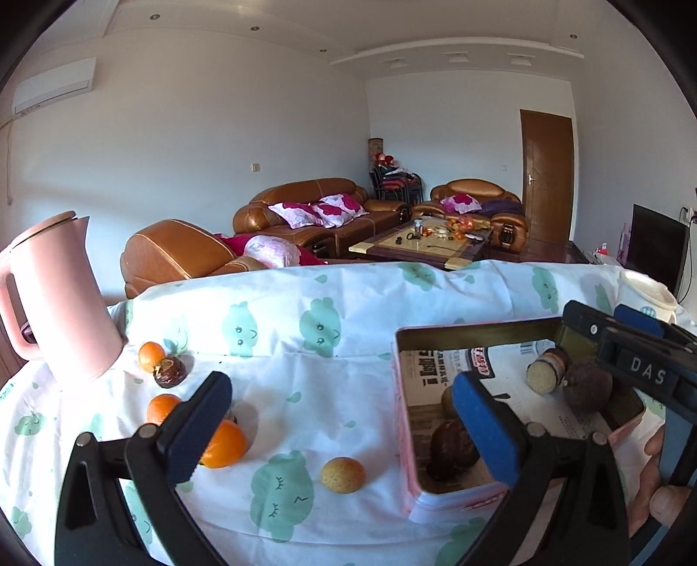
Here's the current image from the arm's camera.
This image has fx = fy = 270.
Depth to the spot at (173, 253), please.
approx. 38.8 inches
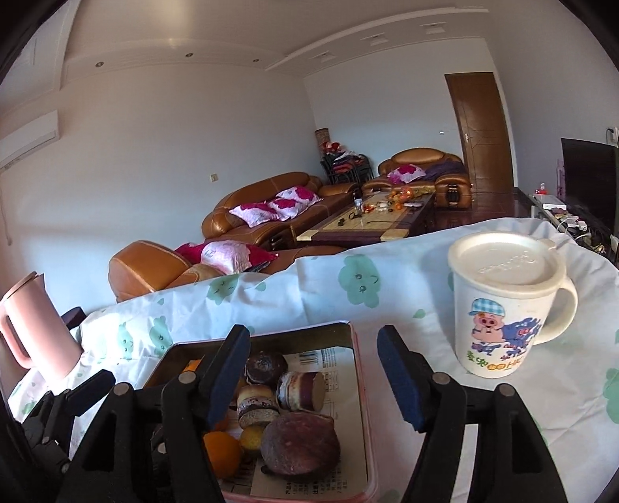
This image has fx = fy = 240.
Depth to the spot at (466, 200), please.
approx. 102.2 inches
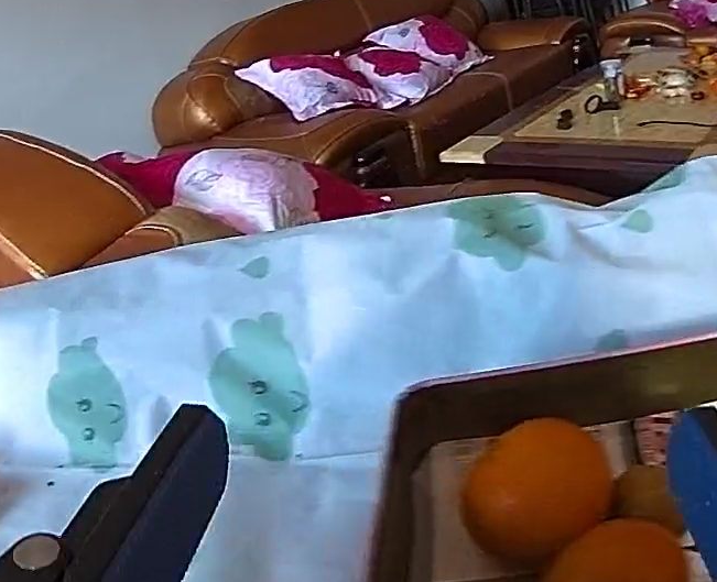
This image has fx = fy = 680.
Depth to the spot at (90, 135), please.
approx. 95.3 inches
